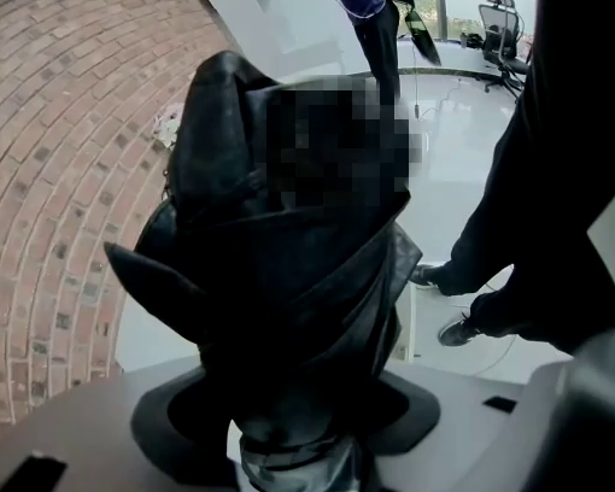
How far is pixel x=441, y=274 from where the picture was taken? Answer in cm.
around 72.8 centimeters

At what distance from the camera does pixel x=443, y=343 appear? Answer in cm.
around 69.4 centimeters

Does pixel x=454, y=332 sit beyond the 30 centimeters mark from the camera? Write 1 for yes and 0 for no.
1

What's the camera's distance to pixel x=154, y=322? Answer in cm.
around 30.1 centimeters

